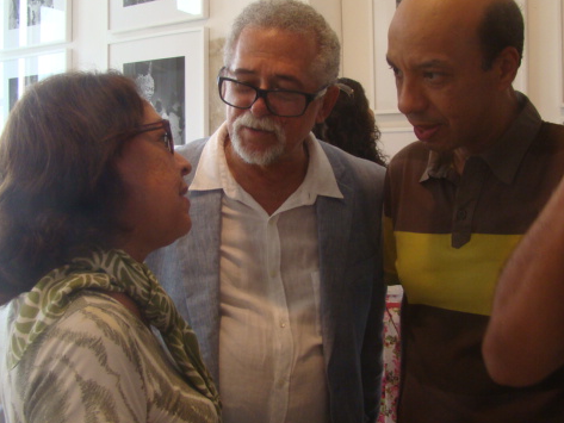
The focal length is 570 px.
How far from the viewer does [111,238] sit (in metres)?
1.03

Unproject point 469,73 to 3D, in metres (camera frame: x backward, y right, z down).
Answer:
(-1.06, 0.35, -0.26)

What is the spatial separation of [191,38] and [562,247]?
2675 mm

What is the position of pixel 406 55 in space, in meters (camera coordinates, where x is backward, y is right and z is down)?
(-1.07, 0.23, -0.30)

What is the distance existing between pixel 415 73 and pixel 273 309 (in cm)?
68

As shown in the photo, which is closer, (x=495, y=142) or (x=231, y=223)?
(x=495, y=142)

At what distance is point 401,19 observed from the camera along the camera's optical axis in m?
1.07

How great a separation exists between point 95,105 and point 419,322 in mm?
795

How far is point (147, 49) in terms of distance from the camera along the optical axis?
10.8ft

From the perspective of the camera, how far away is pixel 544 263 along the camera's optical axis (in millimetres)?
802

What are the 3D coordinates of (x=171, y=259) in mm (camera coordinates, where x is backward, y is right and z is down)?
(-1457, -286, 123)

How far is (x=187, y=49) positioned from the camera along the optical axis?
123 inches

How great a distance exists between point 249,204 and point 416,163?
1.46 feet

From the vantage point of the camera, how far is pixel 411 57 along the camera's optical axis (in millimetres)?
1060

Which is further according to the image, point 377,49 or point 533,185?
point 377,49

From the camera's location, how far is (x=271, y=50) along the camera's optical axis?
141cm

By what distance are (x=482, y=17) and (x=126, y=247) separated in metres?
0.79

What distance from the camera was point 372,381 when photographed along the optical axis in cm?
167

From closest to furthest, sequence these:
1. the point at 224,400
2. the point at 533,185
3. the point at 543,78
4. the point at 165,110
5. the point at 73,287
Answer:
the point at 73,287
the point at 533,185
the point at 224,400
the point at 543,78
the point at 165,110

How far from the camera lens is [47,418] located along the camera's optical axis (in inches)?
30.6

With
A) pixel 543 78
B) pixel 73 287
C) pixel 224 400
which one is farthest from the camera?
pixel 543 78

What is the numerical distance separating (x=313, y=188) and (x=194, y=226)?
327 millimetres

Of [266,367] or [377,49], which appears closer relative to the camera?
[266,367]
